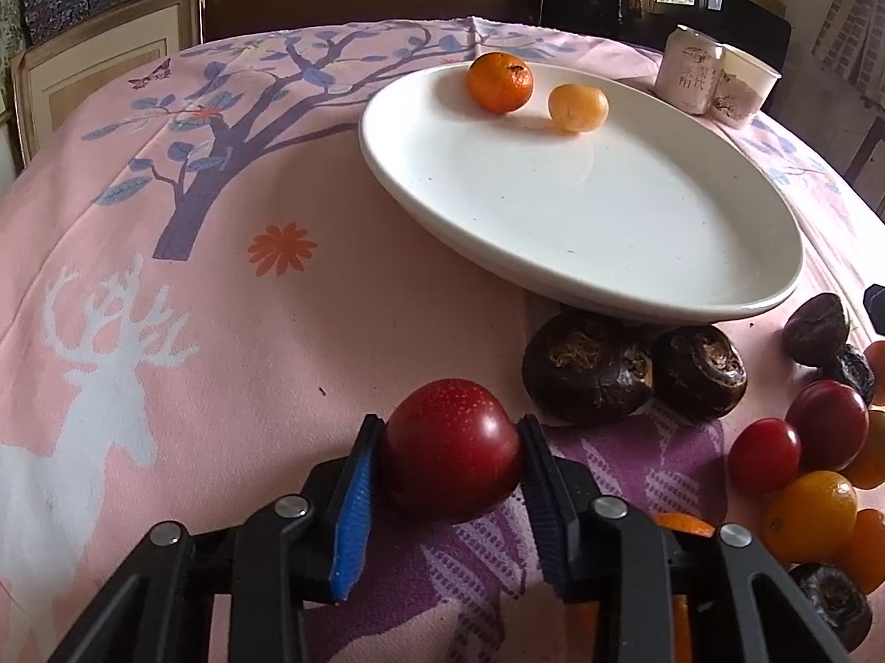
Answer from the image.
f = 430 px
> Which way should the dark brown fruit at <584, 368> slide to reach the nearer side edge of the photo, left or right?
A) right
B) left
A
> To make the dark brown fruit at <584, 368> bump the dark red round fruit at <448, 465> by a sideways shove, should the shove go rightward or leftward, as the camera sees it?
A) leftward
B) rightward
A
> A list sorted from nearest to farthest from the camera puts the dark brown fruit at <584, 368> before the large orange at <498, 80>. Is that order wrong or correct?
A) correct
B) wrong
A
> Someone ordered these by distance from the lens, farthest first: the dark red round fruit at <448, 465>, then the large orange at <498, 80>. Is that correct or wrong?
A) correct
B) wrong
B
